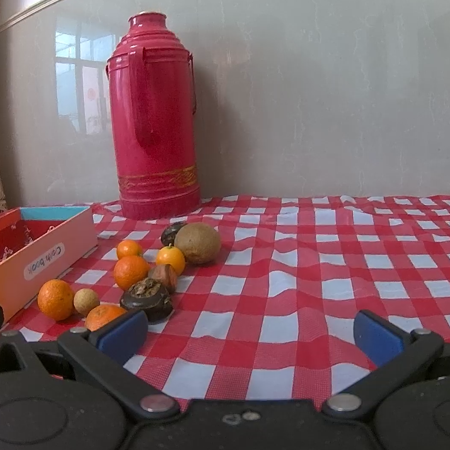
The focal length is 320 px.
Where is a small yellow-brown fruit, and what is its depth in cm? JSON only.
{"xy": [85, 298], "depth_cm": 25.5}
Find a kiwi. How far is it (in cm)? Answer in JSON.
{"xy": [199, 243], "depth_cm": 34.4}
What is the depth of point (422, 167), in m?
0.564
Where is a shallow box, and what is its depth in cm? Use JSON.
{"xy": [5, 243], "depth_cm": 39.4}
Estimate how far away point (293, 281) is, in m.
0.309
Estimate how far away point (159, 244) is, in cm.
42.2
